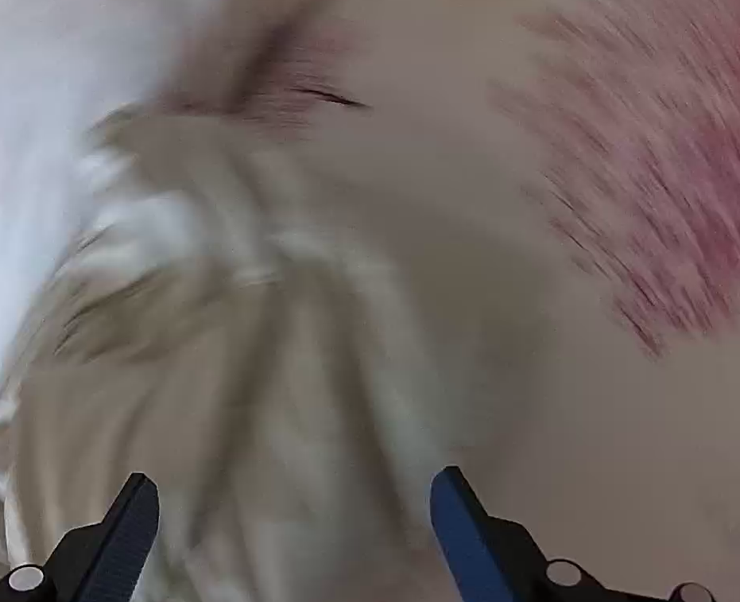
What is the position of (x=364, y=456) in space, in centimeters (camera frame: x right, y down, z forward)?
(-0.1, 4.4, 13.3)

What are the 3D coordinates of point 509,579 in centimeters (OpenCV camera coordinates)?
(2.7, 4.8, 7.3)

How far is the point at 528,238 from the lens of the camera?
0.608 ft

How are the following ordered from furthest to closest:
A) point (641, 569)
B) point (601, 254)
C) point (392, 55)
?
point (392, 55) → point (601, 254) → point (641, 569)

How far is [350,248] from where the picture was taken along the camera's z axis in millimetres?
152

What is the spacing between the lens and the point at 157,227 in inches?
7.45

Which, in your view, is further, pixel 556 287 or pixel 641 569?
pixel 556 287

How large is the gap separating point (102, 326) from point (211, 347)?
0.073 metres

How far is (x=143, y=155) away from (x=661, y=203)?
0.722ft

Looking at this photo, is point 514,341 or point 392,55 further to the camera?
point 392,55

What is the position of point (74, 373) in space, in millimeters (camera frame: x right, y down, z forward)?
(-130, 30, 183)

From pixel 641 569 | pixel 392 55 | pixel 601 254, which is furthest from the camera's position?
pixel 392 55

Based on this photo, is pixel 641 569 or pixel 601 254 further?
pixel 601 254

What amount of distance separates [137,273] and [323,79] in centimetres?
16.3

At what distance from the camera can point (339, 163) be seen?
0.246 metres

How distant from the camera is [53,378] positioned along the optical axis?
182 mm

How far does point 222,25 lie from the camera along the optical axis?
25.9 cm

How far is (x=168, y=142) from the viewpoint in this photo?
0.202 metres

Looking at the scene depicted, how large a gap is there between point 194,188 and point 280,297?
7.1 cm

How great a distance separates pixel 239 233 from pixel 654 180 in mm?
162

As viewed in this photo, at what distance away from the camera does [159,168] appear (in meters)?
0.194

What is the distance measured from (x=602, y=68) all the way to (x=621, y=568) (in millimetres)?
199

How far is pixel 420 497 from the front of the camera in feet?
0.457
